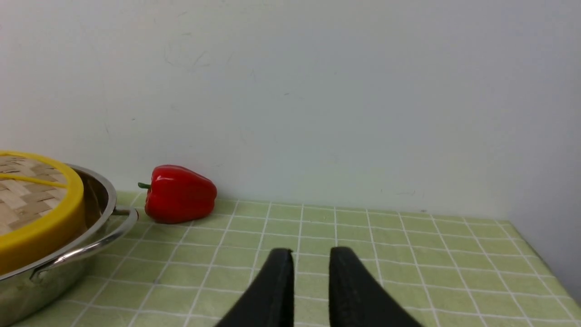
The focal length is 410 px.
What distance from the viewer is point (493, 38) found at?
1.705ft

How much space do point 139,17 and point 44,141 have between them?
0.783 feet

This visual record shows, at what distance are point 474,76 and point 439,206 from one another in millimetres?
195

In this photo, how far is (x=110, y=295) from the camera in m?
0.413

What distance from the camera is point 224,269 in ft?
1.532

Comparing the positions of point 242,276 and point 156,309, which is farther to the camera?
point 242,276

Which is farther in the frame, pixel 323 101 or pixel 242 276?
pixel 323 101

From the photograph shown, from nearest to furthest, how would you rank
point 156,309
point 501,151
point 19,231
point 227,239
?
1. point 19,231
2. point 156,309
3. point 227,239
4. point 501,151

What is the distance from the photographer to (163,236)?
520 millimetres

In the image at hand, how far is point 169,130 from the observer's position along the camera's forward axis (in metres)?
0.593

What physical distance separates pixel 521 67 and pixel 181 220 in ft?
1.591

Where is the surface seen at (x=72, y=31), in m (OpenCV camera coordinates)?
(-0.299, -0.184, 0.545)

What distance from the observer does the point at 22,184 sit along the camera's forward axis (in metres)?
0.414

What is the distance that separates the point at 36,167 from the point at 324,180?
0.363 m

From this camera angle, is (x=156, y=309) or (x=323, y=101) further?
(x=323, y=101)

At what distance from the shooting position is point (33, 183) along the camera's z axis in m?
0.422

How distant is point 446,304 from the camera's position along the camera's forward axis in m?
0.434

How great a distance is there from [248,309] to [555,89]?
58.9 cm

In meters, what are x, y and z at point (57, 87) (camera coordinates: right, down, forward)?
(-0.336, -0.115, 0.575)

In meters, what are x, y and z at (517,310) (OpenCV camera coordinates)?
(0.228, 0.147, 0.433)

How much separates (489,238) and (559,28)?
11.10 inches

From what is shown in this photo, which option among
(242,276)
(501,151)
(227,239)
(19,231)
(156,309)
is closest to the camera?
(19,231)

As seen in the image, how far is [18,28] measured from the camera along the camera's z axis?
0.546 meters
